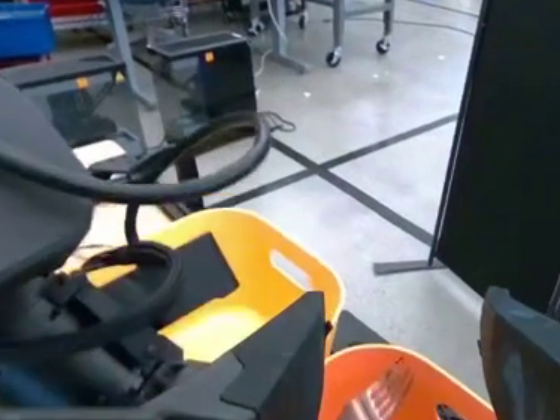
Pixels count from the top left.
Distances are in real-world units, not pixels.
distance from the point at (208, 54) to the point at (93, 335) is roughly 97.7 in
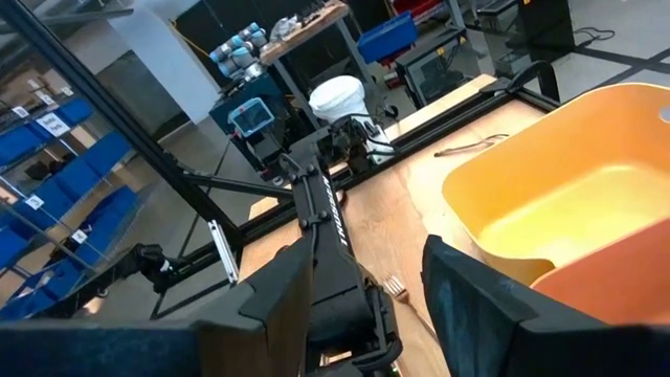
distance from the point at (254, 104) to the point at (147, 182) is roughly 98.6 in
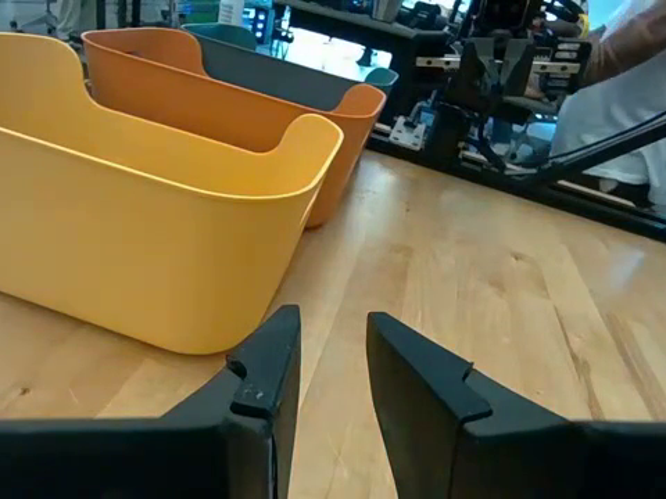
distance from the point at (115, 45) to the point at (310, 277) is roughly 12.6 in
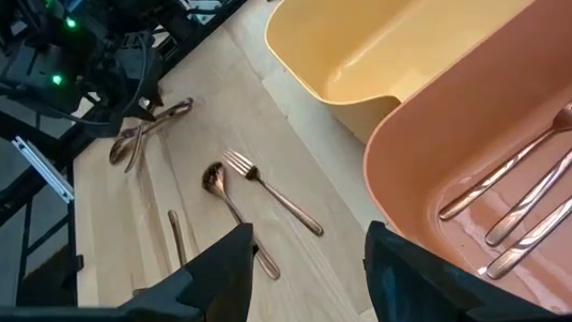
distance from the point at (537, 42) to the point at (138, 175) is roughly 21.6 in
